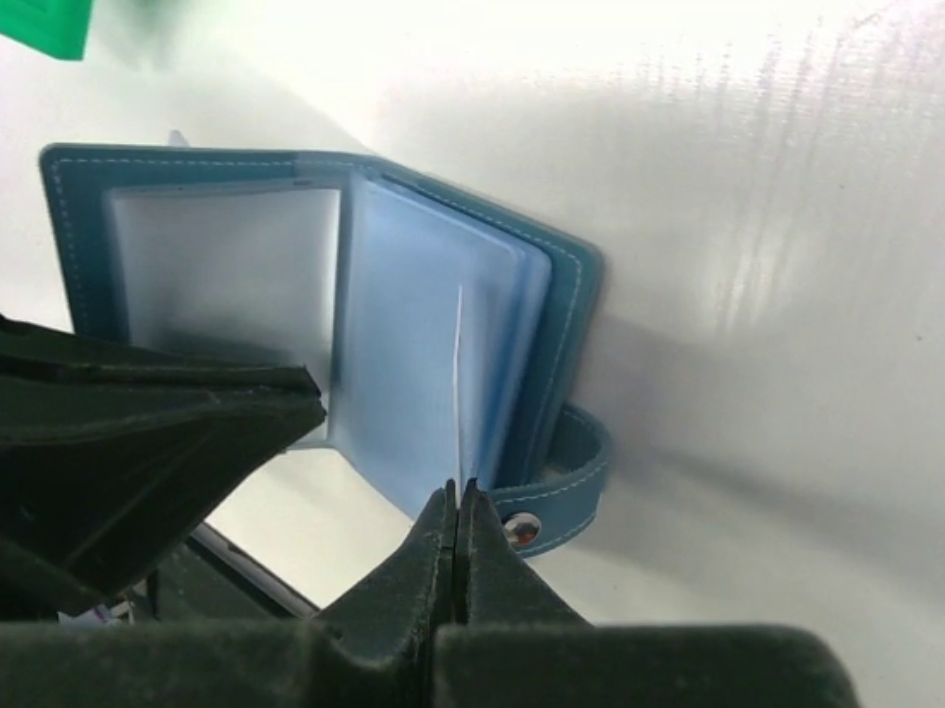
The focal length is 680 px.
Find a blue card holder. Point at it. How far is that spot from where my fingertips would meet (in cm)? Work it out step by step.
Where the fingertips would meet: at (463, 505), depth ≈ 14.9 cm
Blue card holder: at (435, 310), depth ≈ 17.9 cm
Forward = object depth - fingertip depth = 17.9 - 14.9 = 3.0 cm
Right of the fingertips ≈ -0.9 cm
Down from the fingertips ≈ -4.8 cm
Distance = √(forward² + right² + down²) = √(3.0² + (-0.9)² + (-4.8)²) = 5.7 cm
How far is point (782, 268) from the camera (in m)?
0.132
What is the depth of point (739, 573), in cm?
16.2
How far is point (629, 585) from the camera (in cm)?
18.5
